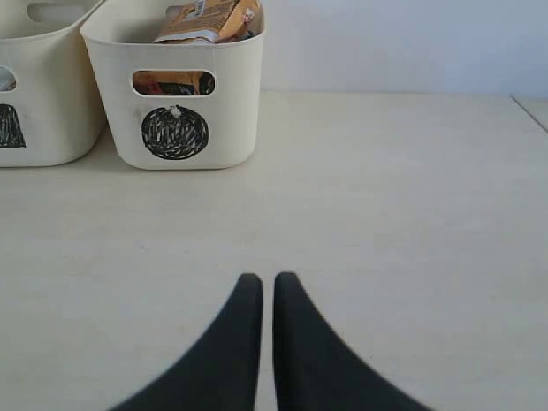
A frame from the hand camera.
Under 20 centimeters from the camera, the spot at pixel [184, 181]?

No.

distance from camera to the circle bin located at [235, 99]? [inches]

16.9 inches.

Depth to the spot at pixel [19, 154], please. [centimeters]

46.3 centimeters.

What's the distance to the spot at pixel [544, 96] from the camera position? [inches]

26.2 inches.

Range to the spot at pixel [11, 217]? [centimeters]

41.4 centimeters.

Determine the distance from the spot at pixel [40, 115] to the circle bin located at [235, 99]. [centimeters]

19.7 centimeters.

